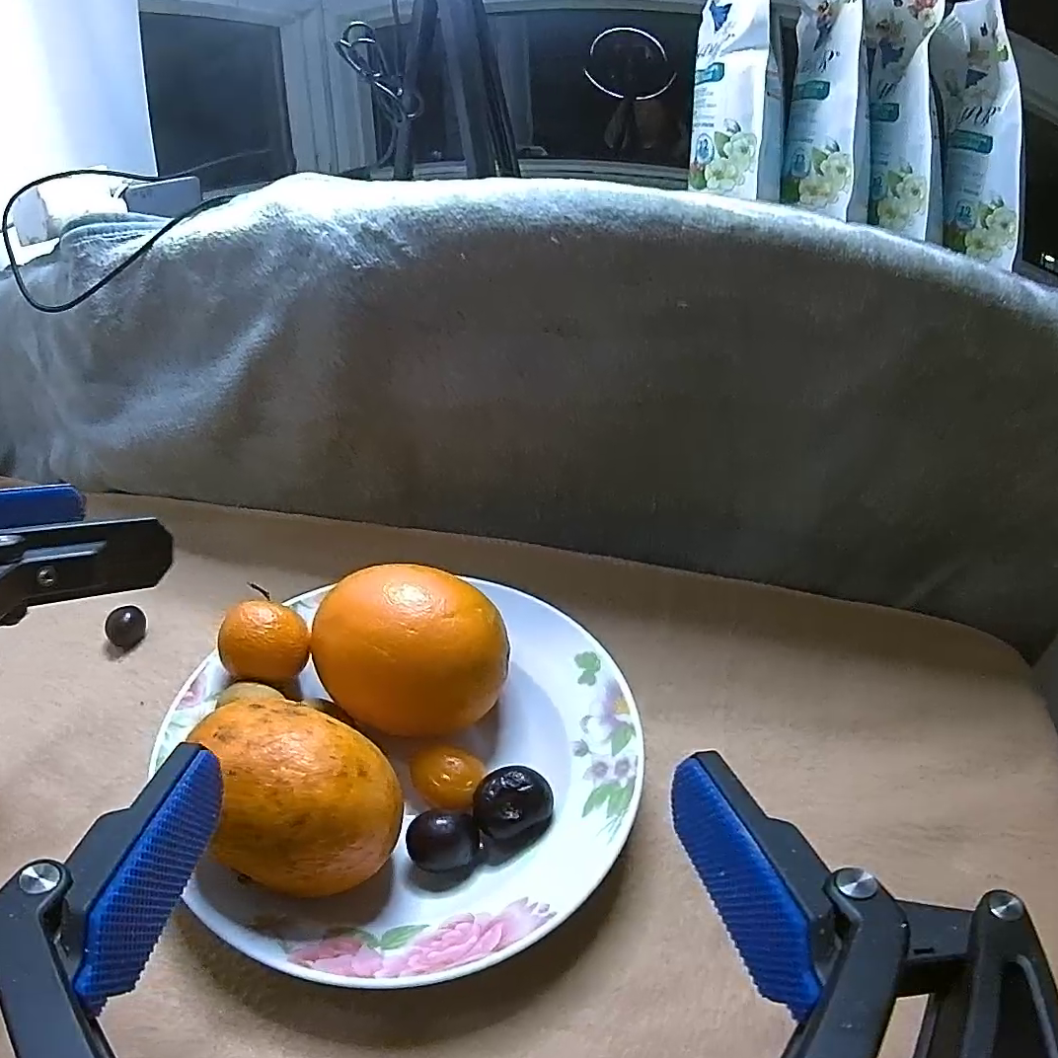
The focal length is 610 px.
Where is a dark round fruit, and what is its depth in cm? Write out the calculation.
Pixel: (512, 799)
Opposite edges: (475, 817), (548, 784)
Span in the image = √((548 − 475)² + (817 − 784)²) = 80 px
Actual span ≈ 2.6 cm
Depth = focal length × actual span / span in the image = 610 × 2.6 / 80 = 19.8 cm
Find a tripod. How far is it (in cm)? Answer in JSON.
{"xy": [485, 113], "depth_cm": 27.0}
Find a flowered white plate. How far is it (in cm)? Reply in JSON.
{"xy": [566, 719], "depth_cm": 22.1}
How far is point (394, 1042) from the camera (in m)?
0.15
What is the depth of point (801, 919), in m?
0.06
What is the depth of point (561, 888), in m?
0.16
